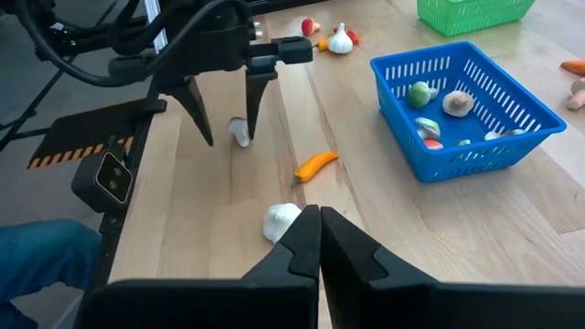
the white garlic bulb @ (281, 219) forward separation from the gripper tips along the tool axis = 117 millimeters.
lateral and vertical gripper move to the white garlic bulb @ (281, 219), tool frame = Left: 21 millimeters, then down: 71 millimeters.
